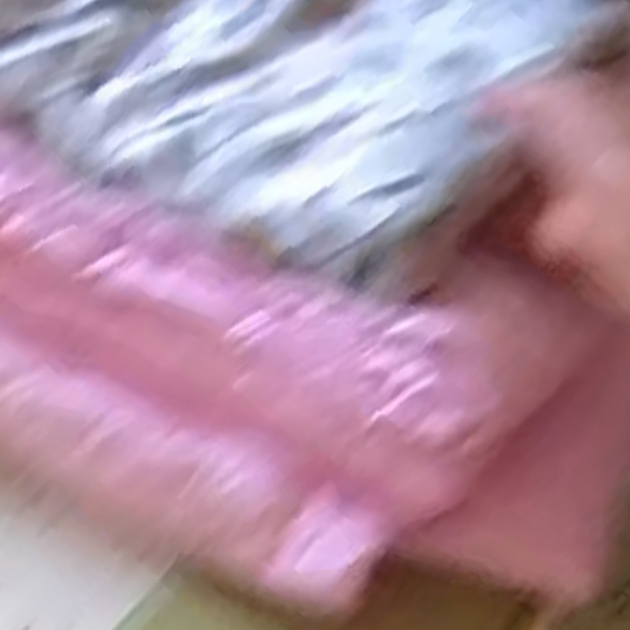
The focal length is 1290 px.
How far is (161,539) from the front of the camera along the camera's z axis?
1.888 feet

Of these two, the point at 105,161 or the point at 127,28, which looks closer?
the point at 105,161

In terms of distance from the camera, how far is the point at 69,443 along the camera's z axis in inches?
22.80

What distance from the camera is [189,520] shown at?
0.568 metres

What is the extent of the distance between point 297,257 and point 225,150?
67mm

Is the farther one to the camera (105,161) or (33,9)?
(33,9)

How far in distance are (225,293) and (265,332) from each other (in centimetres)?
2.6

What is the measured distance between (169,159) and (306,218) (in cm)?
7.5

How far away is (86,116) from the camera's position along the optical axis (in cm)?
61.0

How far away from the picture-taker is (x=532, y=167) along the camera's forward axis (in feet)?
1.863

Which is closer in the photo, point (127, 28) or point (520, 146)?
point (520, 146)

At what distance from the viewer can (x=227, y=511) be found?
561mm

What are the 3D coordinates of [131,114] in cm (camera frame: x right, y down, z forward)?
(-8.6, -9.4, 60.5)

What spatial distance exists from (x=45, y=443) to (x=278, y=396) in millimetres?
115

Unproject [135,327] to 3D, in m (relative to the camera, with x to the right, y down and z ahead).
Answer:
(-0.080, 0.006, 0.575)

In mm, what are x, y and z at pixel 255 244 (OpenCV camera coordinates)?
(-26, -31, 562)

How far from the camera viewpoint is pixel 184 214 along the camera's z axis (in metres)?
0.573

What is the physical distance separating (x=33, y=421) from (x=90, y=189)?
11.1 cm

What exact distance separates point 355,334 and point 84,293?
126 millimetres

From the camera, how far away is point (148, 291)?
22.26 inches

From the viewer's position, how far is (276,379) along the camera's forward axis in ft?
1.805
